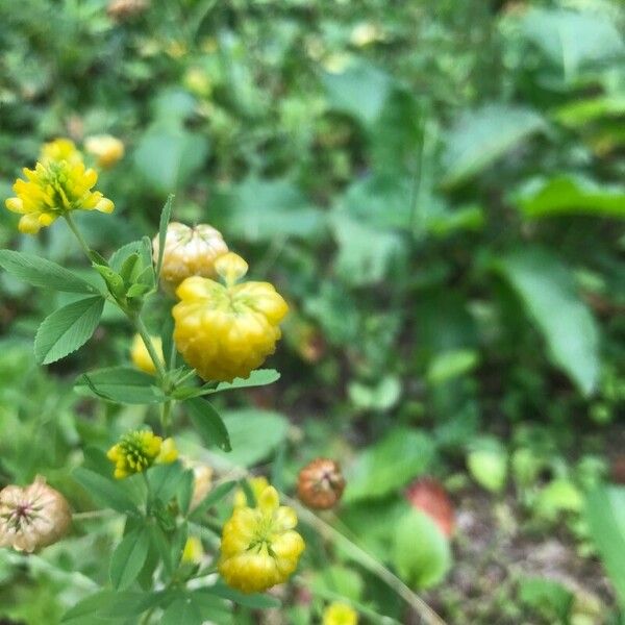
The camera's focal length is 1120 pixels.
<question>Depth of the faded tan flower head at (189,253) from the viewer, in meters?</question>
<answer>0.17</answer>
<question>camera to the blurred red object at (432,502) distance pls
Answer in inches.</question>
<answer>13</answer>
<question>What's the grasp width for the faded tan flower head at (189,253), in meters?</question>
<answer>0.01</answer>
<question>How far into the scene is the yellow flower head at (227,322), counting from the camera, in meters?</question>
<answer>0.15</answer>
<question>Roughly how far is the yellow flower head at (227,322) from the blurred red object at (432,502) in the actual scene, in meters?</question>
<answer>0.19</answer>
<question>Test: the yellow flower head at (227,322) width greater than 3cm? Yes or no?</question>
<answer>No.</answer>
